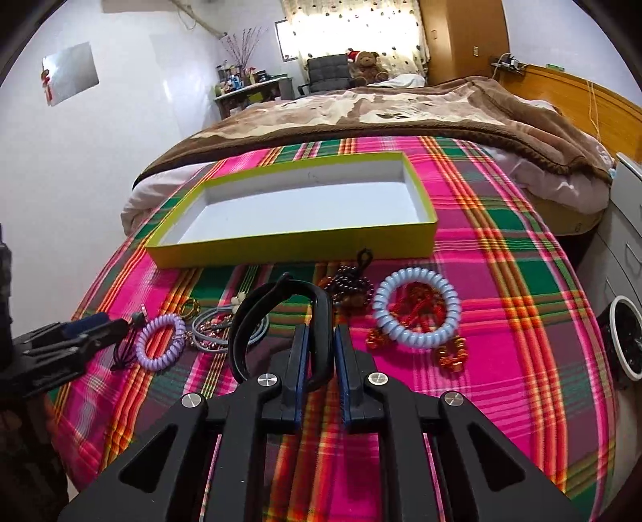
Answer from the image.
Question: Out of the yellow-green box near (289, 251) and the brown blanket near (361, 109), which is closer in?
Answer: yellow-green box

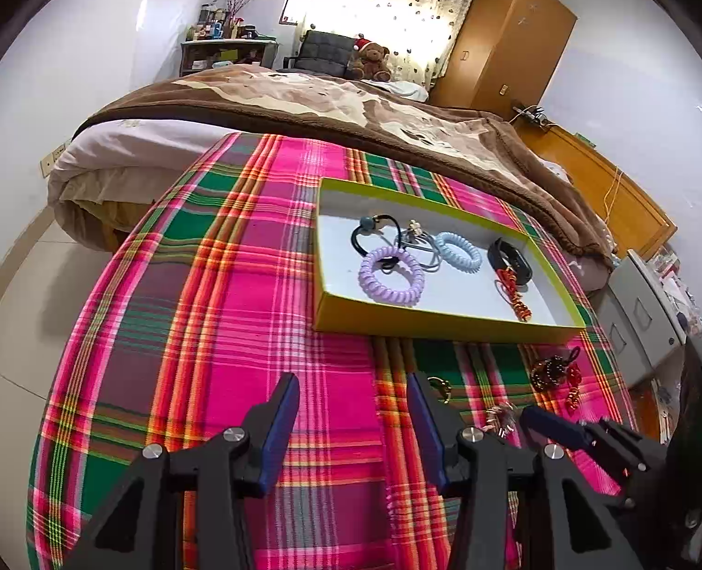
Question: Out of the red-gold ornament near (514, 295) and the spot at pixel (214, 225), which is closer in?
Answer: spot at pixel (214, 225)

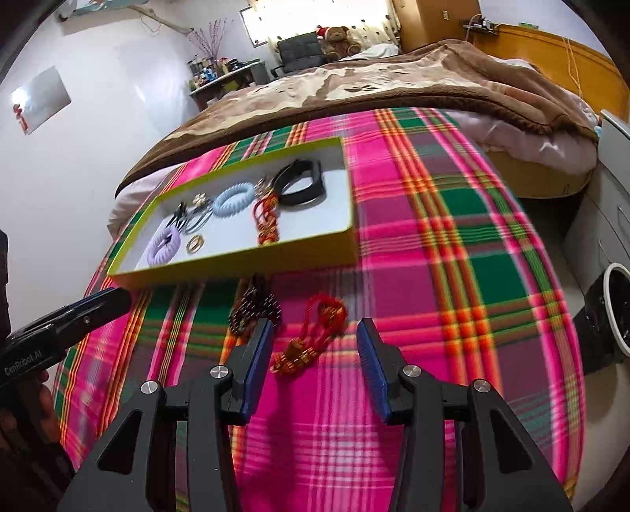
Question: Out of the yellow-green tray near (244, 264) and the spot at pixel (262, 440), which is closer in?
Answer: spot at pixel (262, 440)

